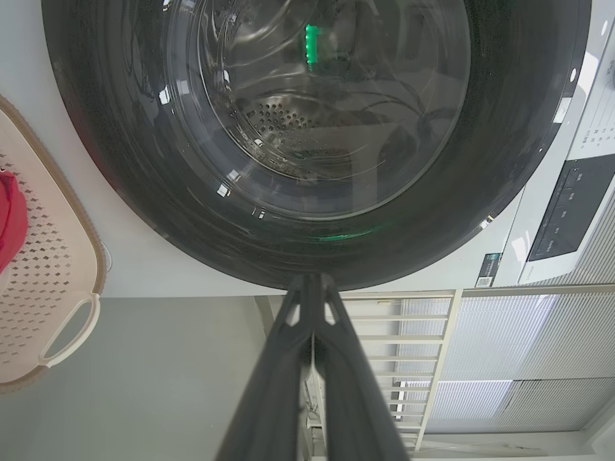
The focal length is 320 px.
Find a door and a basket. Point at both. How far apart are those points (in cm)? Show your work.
Door: pixel (107, 152), depth ≈ 32.8 cm
Basket: pixel (54, 256), depth ≈ 41.6 cm
Offset in the image plane ≈ 17.5 cm
Depth offset = 41.6 - 32.8 = 8.8 cm
Distance = √(offset in the image plane² + depth offset²) = √(17.5² + 8.8²) = 19.6 cm
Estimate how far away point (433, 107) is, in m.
0.339
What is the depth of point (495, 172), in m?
0.321
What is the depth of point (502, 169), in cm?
31.7
